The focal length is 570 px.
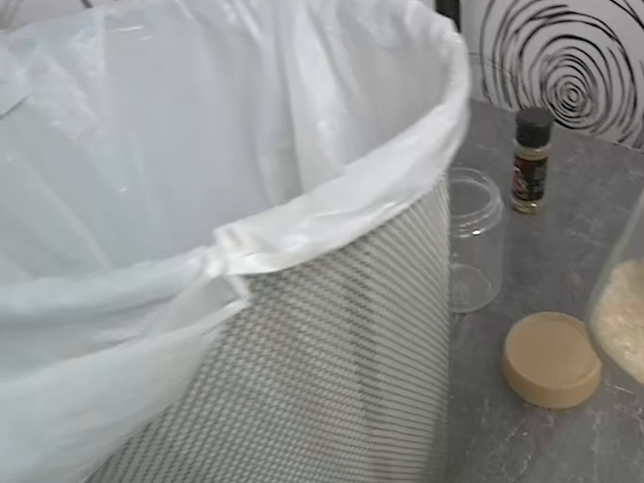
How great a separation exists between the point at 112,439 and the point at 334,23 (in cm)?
24.2

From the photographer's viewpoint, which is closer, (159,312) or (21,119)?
(159,312)

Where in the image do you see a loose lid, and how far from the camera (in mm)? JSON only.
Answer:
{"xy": [550, 359], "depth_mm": 437}

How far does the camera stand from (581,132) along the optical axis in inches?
30.89

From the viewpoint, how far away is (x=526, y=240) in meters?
0.580

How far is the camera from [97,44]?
1.187ft

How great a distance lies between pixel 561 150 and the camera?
69.7cm

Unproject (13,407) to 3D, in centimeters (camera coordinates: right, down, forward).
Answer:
(-7.5, 4.0, 17.1)

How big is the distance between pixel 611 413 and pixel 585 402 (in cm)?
2.1

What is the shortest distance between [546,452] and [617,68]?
0.522 meters

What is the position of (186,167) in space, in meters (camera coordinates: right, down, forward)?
(-0.080, -0.044, 0.397)

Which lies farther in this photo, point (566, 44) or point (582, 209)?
point (566, 44)

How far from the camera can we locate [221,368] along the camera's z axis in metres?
0.202

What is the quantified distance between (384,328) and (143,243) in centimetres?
20.0

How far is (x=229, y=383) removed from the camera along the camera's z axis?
208mm

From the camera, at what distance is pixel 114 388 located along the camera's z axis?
0.554ft

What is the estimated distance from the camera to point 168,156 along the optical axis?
39.1cm

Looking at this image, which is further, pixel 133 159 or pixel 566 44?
pixel 566 44
